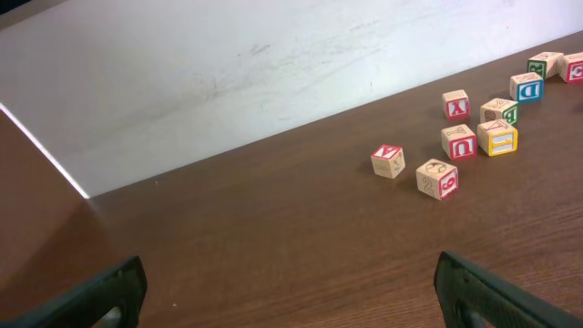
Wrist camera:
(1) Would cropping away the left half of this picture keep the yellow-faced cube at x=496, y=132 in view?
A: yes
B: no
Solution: A
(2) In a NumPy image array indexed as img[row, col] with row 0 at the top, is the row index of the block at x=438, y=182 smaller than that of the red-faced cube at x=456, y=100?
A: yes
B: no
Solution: B
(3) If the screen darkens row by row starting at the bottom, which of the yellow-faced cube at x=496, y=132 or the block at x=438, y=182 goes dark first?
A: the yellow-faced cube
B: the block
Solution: B
